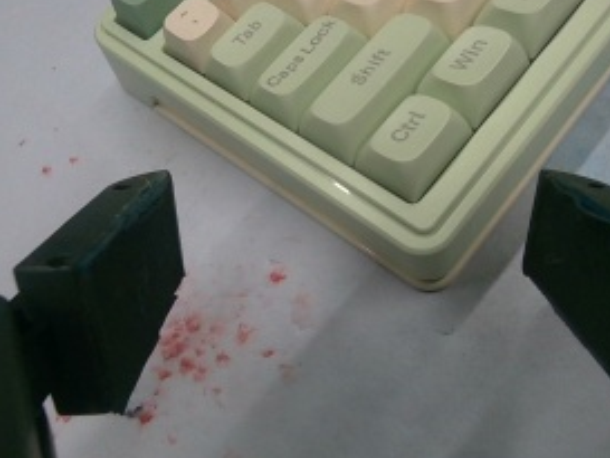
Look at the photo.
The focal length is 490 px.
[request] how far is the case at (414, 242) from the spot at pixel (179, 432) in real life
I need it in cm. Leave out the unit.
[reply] 7.7
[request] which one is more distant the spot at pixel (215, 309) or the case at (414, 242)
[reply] spot at pixel (215, 309)
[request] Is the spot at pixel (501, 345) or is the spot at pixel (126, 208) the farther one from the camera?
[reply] spot at pixel (501, 345)
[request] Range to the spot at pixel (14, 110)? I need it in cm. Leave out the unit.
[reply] 21.2
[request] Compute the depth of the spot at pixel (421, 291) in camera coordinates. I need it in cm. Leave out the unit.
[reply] 12.0
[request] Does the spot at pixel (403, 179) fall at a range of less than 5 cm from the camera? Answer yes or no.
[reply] no
